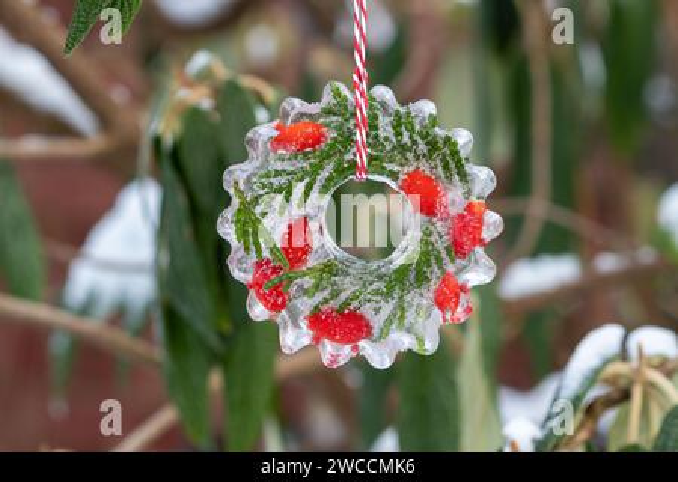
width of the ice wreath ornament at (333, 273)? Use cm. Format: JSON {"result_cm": 9.4}
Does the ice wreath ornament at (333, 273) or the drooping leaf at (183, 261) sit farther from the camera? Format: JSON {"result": "drooping leaf"}
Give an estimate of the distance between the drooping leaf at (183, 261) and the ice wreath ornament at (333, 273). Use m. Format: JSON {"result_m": 0.231}
